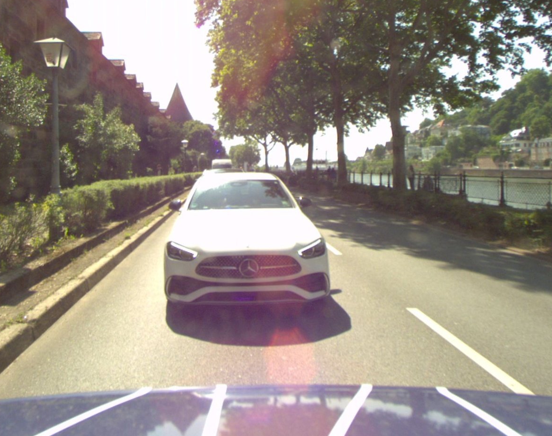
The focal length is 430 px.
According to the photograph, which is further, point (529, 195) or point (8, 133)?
point (529, 195)

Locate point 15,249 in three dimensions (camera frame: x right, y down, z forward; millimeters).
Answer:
(-3203, 388, 4933)

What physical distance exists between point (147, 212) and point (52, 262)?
677cm

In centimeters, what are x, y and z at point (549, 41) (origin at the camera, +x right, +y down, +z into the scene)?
(1145, -760, 1921)

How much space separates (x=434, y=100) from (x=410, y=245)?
25635 millimetres

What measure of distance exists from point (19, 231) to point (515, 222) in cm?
913

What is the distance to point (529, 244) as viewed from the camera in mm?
9047

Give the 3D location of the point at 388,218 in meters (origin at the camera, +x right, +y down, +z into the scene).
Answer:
(3.62, -0.06, 15.02)

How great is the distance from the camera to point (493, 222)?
10209mm

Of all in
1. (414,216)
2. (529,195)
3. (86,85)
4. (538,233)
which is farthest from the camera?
(86,85)

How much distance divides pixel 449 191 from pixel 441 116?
12029 mm

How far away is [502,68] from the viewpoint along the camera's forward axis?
74.9ft

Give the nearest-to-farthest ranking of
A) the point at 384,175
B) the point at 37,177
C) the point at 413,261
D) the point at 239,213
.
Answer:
the point at 239,213, the point at 413,261, the point at 37,177, the point at 384,175

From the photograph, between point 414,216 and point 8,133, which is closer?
point 8,133

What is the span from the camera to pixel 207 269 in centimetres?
423

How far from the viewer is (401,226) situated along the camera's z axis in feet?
43.0

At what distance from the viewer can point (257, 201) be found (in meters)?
6.62

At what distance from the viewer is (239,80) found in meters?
41.3

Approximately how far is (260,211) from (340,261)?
7.24ft

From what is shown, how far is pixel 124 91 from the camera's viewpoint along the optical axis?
1299 inches

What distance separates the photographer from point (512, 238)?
9.51 metres

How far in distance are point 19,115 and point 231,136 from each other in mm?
66301

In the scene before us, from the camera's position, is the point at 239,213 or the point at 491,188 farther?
the point at 491,188
